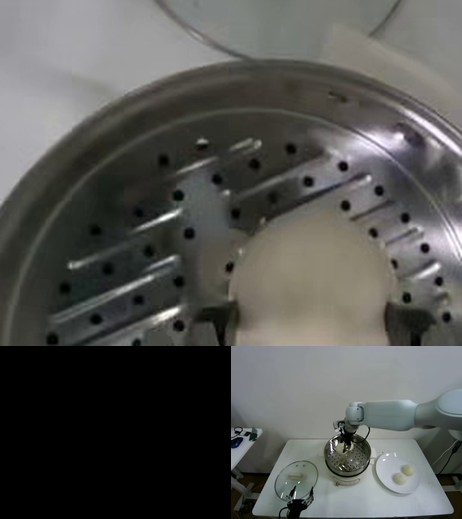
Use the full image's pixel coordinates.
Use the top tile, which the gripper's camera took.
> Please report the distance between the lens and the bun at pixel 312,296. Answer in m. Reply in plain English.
That's 0.222 m.
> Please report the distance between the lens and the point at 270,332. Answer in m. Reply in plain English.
That's 0.219 m.
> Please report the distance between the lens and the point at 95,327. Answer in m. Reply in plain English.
That's 0.305 m.
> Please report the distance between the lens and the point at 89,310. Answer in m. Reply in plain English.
That's 0.305 m.
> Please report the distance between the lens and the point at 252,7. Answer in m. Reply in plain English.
That's 0.501 m.
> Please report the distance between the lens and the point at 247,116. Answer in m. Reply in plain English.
That's 0.336 m.
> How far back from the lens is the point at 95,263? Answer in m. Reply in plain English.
Somewhere near 0.309 m.
